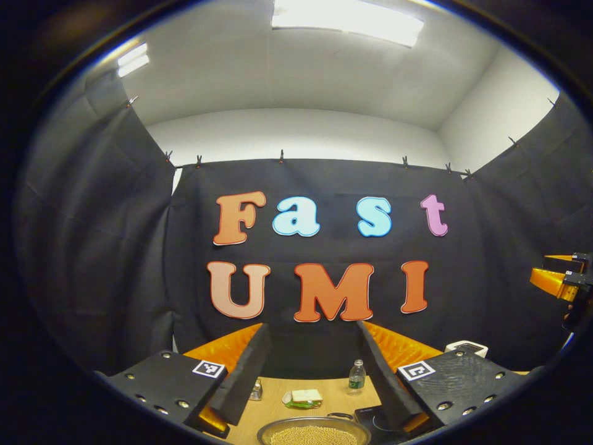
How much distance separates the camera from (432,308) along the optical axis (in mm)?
620

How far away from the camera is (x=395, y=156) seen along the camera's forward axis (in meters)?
1.754

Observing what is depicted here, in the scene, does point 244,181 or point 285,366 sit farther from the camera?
point 244,181

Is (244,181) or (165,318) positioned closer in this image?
(165,318)

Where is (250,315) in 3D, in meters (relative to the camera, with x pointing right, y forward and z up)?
(-0.218, 0.792, -0.476)

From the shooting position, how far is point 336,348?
2.255ft

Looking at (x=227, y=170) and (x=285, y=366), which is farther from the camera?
(x=227, y=170)

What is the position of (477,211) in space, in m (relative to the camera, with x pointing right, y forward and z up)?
(0.904, 0.679, 0.068)

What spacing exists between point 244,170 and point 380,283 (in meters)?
0.966

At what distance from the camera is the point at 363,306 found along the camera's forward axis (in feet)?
2.379

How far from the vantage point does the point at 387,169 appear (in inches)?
39.07

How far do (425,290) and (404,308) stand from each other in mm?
125

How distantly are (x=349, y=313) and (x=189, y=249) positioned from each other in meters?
0.832

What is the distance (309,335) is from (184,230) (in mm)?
832

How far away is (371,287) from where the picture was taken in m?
0.744

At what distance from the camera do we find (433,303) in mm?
625

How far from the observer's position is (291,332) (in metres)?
0.764

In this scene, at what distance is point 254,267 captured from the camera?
83.2 centimetres

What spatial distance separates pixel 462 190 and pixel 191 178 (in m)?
1.555

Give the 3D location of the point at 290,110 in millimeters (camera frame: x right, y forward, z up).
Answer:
(-113, 2136, 1600)

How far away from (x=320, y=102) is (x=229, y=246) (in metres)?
2.160
